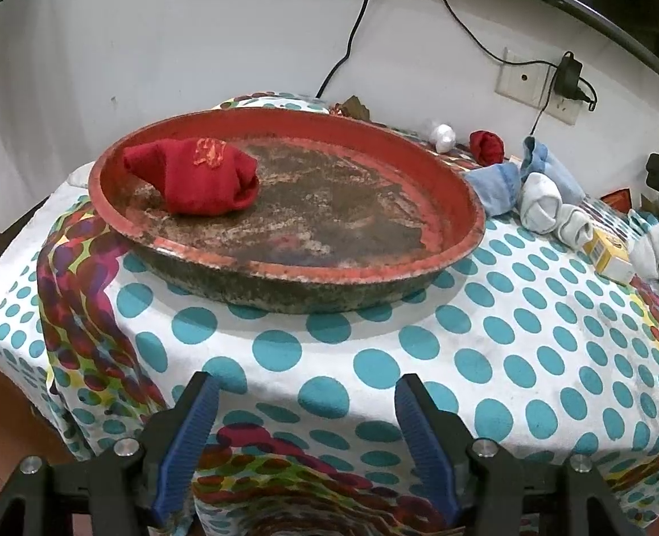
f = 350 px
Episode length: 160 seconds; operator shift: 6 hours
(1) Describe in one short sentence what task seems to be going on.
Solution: The gripper seems to be moving small rolled cloth items, such as socks, into or out of a round tray.
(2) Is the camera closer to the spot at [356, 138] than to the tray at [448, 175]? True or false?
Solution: False.
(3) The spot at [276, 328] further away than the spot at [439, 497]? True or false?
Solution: True.
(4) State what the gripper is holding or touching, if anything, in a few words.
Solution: Nothing; the jaws are open
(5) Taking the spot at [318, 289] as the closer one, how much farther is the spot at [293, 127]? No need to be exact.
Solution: 24 cm farther.
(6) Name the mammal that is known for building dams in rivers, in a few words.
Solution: The beaver
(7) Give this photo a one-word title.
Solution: Tabletop
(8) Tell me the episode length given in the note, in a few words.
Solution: 160 seconds
